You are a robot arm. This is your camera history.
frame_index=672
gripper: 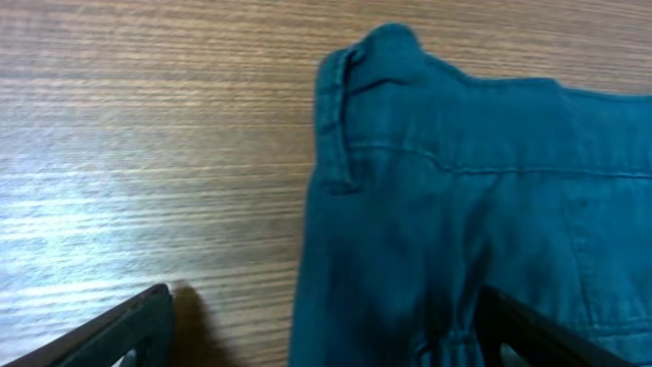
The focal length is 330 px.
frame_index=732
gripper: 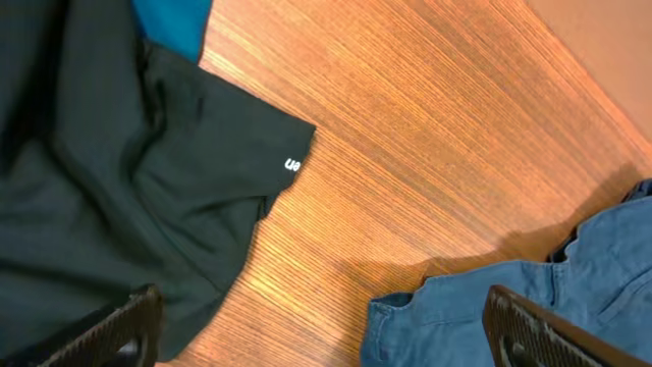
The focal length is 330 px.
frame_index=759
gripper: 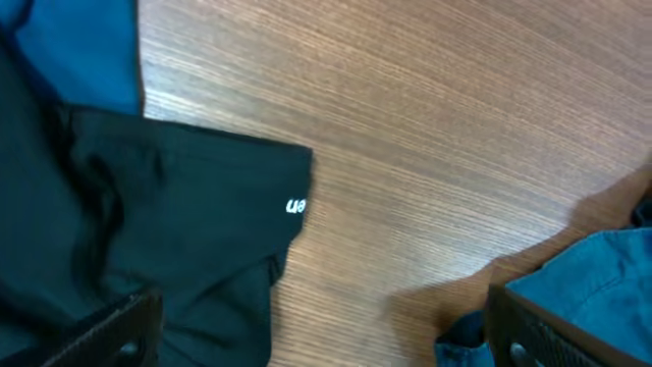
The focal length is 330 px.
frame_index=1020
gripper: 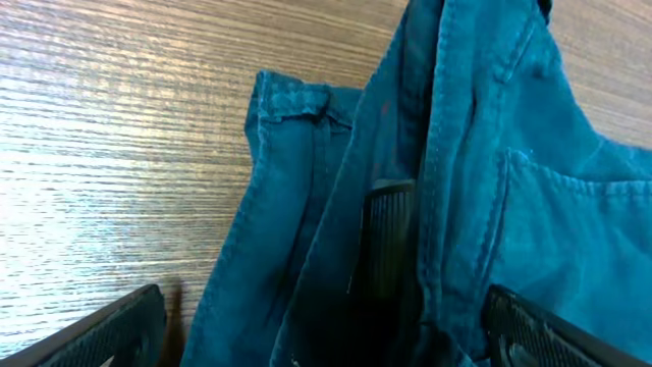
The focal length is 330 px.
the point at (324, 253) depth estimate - 121 millimetres.
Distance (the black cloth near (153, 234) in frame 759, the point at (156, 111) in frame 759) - 70 millimetres.
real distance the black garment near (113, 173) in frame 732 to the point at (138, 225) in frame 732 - 35 millimetres.
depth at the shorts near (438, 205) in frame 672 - 125 millimetres.
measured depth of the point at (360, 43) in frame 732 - 282 millimetres.
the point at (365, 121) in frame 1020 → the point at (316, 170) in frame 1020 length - 28 millimetres.
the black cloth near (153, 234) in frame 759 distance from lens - 171 millimetres.
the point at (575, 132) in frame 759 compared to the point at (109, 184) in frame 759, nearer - The point at (109, 184) in frame 759.
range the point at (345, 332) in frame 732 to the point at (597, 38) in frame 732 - 379 millimetres.
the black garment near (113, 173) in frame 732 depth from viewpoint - 197 millimetres.
